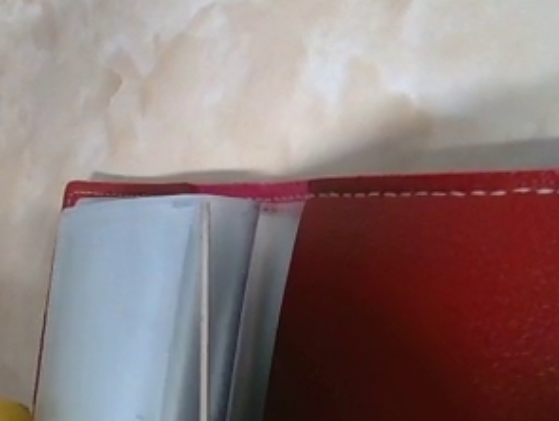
The range from the camera to point <152, 239> is 13 centimeters.
The camera is separated from point <389, 84> by 12 centimeters.
Between point <393, 171> and point <523, 334>, the greater distance from the camera belongs to point <393, 171>.
Point <307, 165> has a depth from the camera of 13 centimeters.
Looking at point <270, 169> and point <520, 196>, what sits nearer the lens is point <520, 196>.
The straight-line distance between point <307, 165> and point <152, 239> is 3 centimeters.
